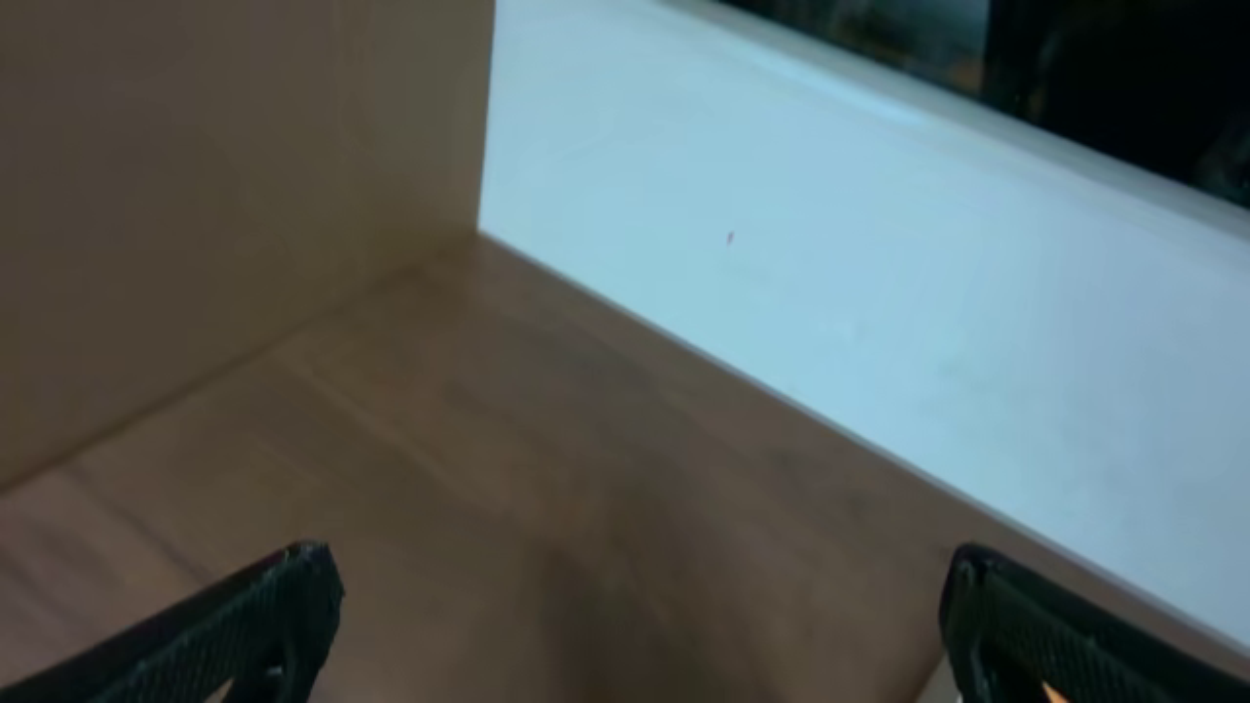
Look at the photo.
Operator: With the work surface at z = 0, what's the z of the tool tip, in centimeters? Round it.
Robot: about 44 centimeters
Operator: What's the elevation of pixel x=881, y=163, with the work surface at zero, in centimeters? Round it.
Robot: about 31 centimeters
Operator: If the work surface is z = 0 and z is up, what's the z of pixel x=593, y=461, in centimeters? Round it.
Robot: about 0 centimeters
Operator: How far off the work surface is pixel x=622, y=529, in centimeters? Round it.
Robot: about 0 centimeters
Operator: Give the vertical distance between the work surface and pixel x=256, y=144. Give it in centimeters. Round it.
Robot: about 22 centimeters
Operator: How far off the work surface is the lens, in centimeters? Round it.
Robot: about 53 centimeters
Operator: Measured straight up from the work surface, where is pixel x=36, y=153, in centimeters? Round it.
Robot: about 26 centimeters
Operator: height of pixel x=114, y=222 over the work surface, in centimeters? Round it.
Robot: about 19 centimeters
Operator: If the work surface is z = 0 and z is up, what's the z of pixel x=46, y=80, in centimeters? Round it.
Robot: about 30 centimeters
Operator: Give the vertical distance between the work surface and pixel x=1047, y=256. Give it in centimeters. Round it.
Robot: about 30 centimeters
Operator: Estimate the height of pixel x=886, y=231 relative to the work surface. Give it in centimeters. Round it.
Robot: about 25 centimeters
